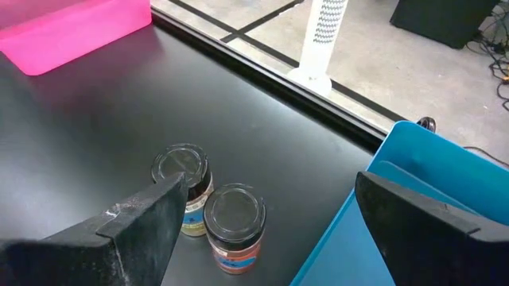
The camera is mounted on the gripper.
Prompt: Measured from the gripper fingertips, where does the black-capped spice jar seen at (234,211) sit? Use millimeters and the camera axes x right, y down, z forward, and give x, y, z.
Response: -23, 29, 69

